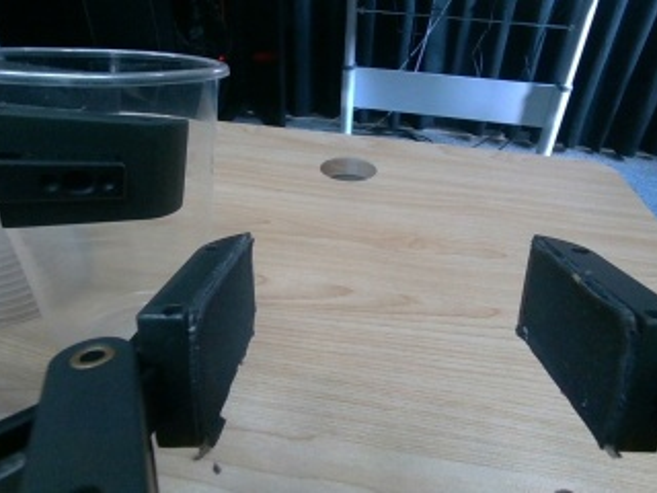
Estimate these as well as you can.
Please tell me the depth of the surface at (122, 40) as seen from the camera. Give it in mm. A rough figure will do.
1440 millimetres
At what distance from the camera does the surface at (189, 387) appear in mm? A rough figure will do.
72 millimetres
Does the camera see the surface at (645, 144) from a shorter distance than the surface at (508, 257)?
no
What's the distance between the surface at (399, 381) and the surface at (645, 144) in mm? A rough figure will do.
2286 millimetres
Need the farther of the surface at (399, 381) and the surface at (612, 138) from the camera.
the surface at (612, 138)
Give the depth of the surface at (339, 342) relative to the camera. Give it in mm. A rough figure will do.
225 millimetres
Tell me the distance between the surface at (508, 257) and the surface at (189, 387). Give it in mm. A rough figure will do.
259 millimetres
